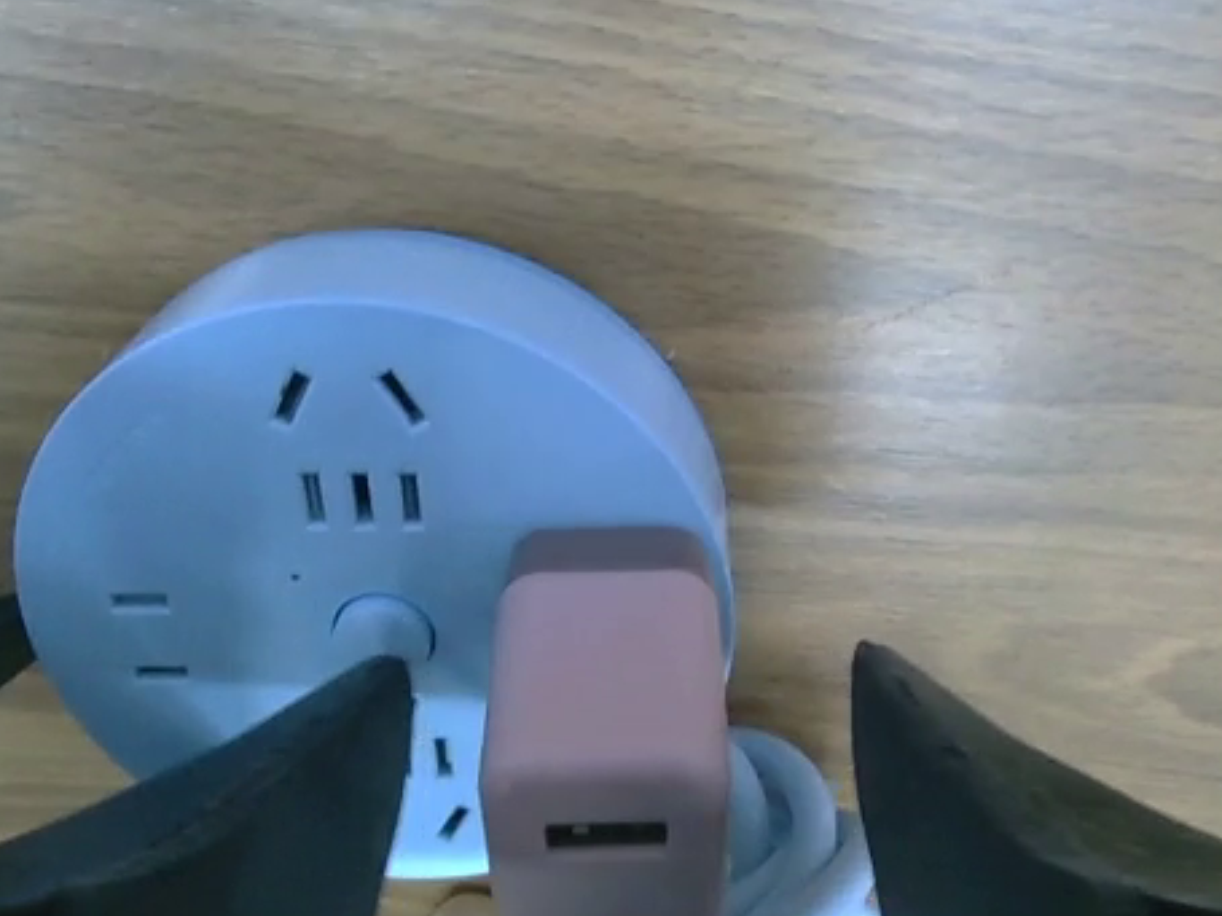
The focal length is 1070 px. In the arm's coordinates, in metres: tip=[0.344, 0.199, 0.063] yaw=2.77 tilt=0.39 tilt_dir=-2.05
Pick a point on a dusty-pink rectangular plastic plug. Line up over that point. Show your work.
Dusty-pink rectangular plastic plug: at (602, 753)
Going straight down, the gripper lands at: (628, 676)
Error right in the image ≈ -0.003 m
Error up in the image ≈ 0.020 m, ignoring height (the point only appears below the landing spot because of the viewpoint)
Image right, in the arm's axes = (cos(yaw), sin(yaw)) = (cos(2.77), sin(2.77)) = (-0.932, 0.363)
Image up, in the arm's axes = (-sin(yaw), cos(yaw)) = (-0.363, -0.932)
Move = error right × image right + error up × image up = -0.003 × (-0.932, 0.363) + 0.020 × (-0.363, -0.932) = (-0.004, -0.020) m
Goal = tip + move = (0.344, 0.199) + (-0.004, -0.020) = (0.340, 0.179) m
Distance to move = √((-0.004)² + (-0.020)²) = 0.02040 m
Lined up already (within 0.02 m)? 0.02040 ≥ 0.02, so no
